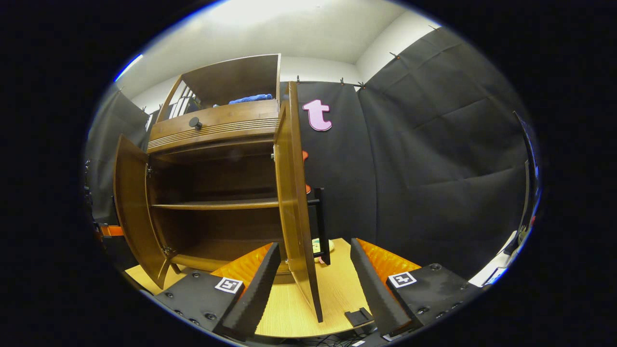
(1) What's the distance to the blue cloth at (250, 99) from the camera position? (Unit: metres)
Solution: The depth is 0.487 m.
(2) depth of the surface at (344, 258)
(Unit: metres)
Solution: 0.679 m or so.
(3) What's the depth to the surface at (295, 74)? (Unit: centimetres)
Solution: It's 179.8 cm away.
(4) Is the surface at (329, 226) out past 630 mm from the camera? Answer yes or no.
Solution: Yes
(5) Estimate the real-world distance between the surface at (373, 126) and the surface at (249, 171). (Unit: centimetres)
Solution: About 94.9 cm, straight-line.
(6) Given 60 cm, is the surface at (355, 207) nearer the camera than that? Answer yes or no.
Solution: No
